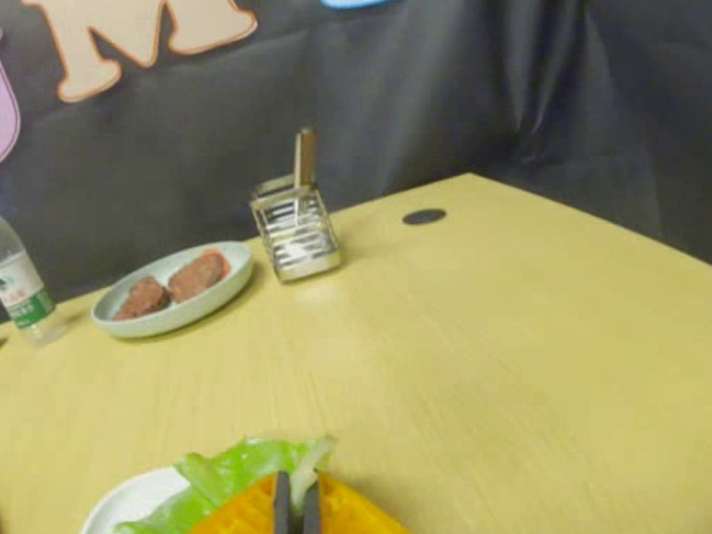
farther from viewpoint the wooden table @ (522, 367) vs the metal rack @ (296, 227) ... the metal rack
the white tray @ (98, 530) range from camera ... 0.192 meters
which farther point (203, 183) or point (20, 443) ... point (203, 183)
